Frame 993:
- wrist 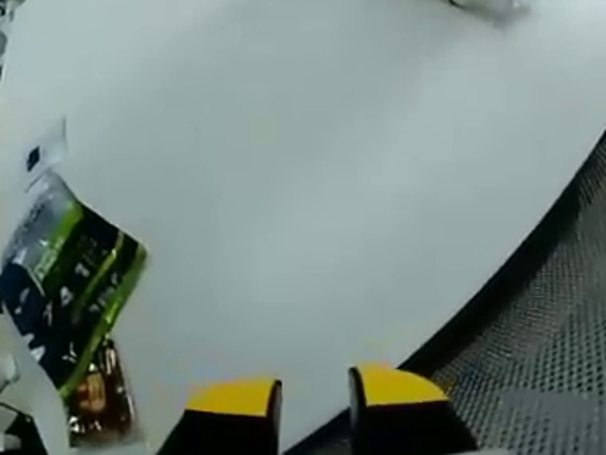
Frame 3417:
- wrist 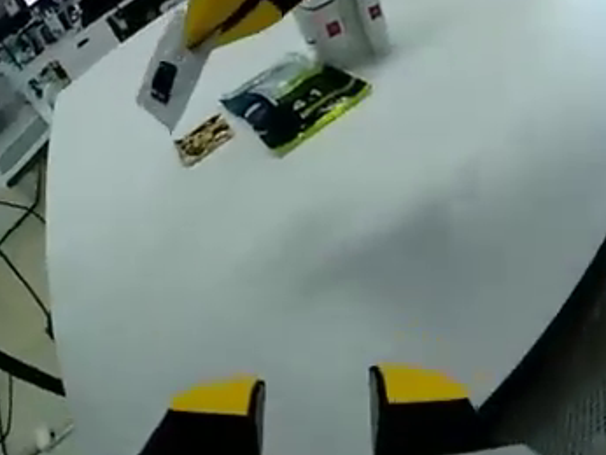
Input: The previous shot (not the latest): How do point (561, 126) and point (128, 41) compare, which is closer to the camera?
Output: Point (561, 126).
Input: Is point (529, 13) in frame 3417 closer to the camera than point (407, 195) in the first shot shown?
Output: No.
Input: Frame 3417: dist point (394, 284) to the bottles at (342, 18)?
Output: 27.1 centimetres.
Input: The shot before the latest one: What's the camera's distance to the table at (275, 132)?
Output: 22.4 centimetres.
